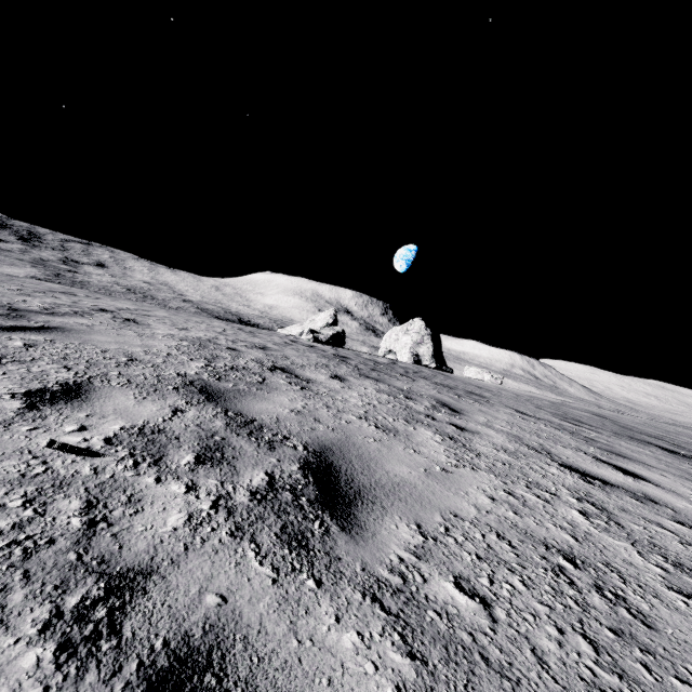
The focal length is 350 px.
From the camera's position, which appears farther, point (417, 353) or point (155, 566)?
point (417, 353)

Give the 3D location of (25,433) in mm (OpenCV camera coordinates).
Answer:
(-1656, 450, 1787)

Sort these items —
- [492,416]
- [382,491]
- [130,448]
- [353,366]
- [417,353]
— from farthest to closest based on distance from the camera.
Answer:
[417,353]
[353,366]
[492,416]
[382,491]
[130,448]

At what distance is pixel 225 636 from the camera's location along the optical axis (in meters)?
1.01

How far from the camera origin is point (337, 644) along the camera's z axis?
1.07 meters

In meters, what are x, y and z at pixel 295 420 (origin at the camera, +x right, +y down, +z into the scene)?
(-0.46, 0.68, 3.17)

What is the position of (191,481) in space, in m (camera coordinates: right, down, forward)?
(-0.78, 0.68, 1.75)

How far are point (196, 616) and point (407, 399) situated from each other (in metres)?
4.75

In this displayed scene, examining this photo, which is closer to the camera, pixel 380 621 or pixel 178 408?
pixel 380 621

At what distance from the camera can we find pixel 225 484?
180 cm

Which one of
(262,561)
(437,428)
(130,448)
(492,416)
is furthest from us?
(492,416)

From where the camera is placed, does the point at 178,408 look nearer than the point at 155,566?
No

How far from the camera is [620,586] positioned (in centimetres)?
178

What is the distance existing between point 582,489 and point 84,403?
162 inches

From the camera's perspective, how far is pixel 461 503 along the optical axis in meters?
2.30

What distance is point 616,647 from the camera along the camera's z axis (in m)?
1.36

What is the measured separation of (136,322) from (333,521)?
6.95 meters

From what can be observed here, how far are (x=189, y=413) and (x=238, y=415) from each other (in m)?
0.39

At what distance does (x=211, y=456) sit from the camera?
206 cm

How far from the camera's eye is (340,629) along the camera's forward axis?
3.70 ft

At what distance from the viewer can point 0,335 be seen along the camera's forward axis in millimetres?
3361

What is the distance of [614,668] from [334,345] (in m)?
19.9

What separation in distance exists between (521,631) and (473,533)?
633 mm
